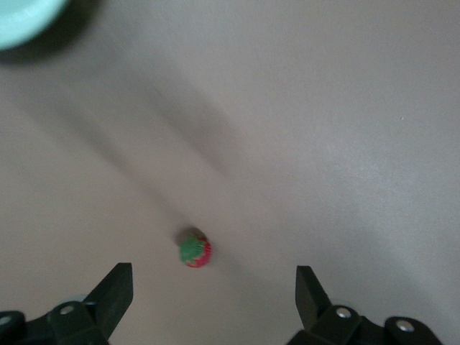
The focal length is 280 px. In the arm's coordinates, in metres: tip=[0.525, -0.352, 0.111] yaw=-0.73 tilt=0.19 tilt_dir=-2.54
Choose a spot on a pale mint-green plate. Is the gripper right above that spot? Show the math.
Pale mint-green plate: at (24, 18)
Going straight down, the gripper lands at: (227, 205)
Offset right in the image ≈ -0.162 m
Offset up in the image ≈ 0.170 m
Image right, in the arm's axes = (cos(yaw), sin(yaw)) = (cos(-0.73), sin(-0.73)) = (0.745, -0.667)
Image up, in the arm's axes = (-sin(yaw), cos(yaw)) = (0.667, 0.745)
Move = offset right × image right + offset up × image up = -0.162 × (0.745, -0.667) + 0.170 × (0.667, 0.745) = (-0.007, 0.235) m
Target = tip + move = (0.525, -0.352) + (-0.007, 0.235) = (0.518, -0.117) m
Distance to move = √((-0.007)² + 0.235²) = 0.235 m
Lined up (within 0.02 m)? 0.235 ≥ 0.02, so no
